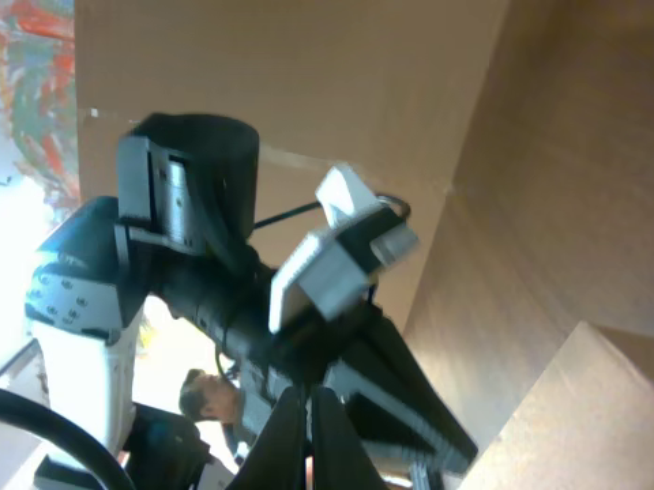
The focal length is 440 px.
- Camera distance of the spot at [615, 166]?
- ~37.3 cm.
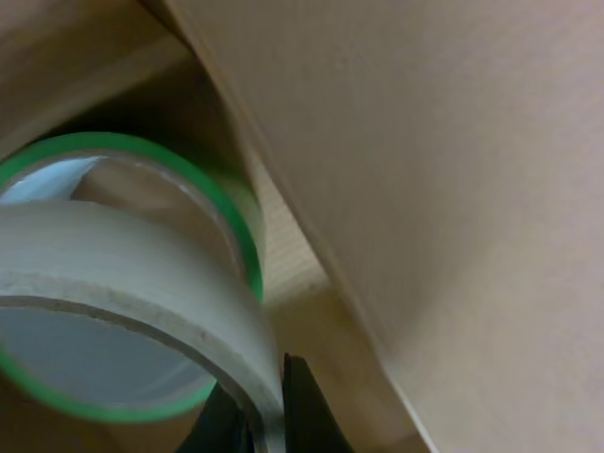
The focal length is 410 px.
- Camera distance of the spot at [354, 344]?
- ~18.4 cm.
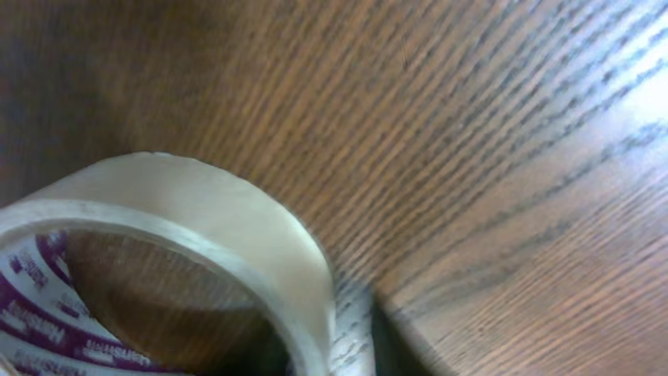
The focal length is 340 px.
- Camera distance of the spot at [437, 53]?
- ~6.7 cm.
